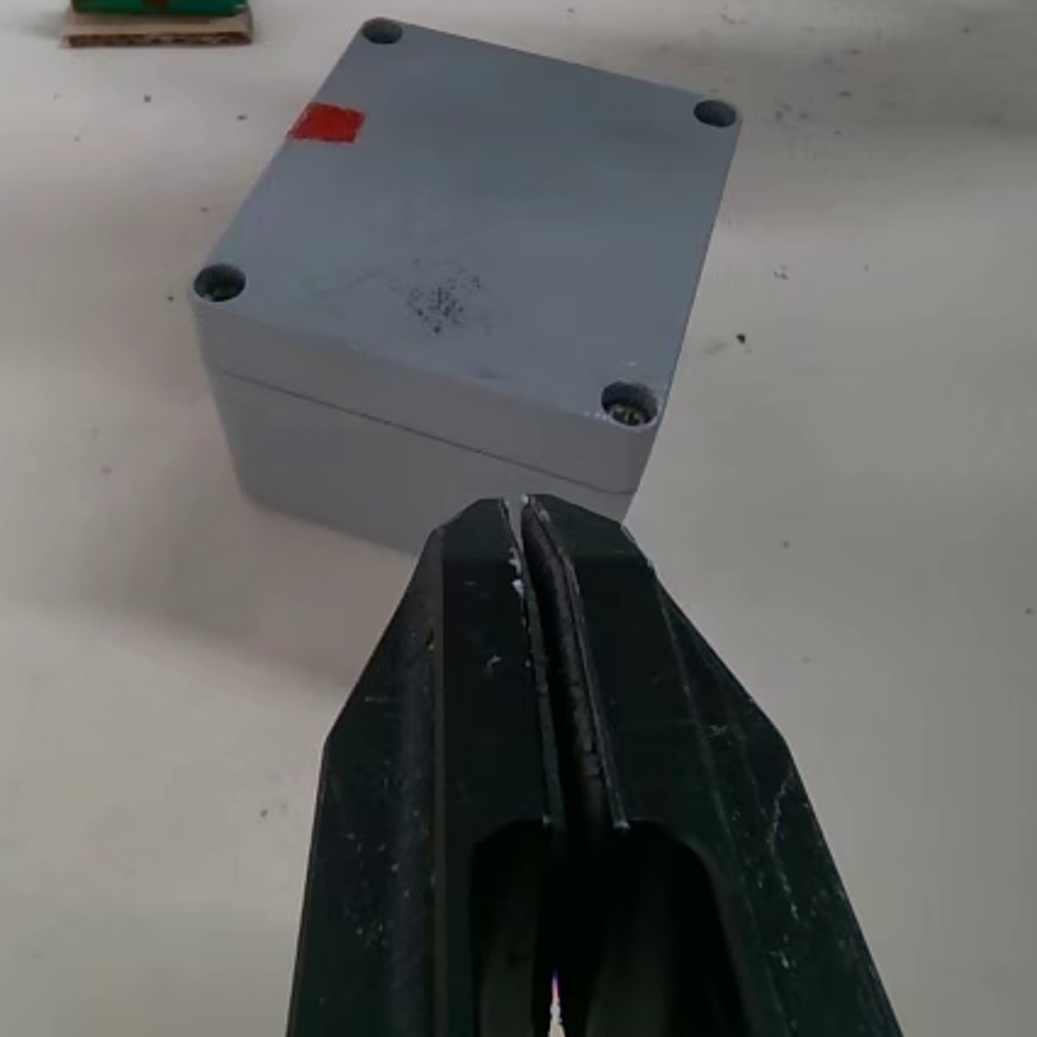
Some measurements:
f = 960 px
Q1. Not the length, the width: how wide is the lid?
A1. 69mm

Q2. How far into the scene is the lid, counting from the camera?
A2. 145mm

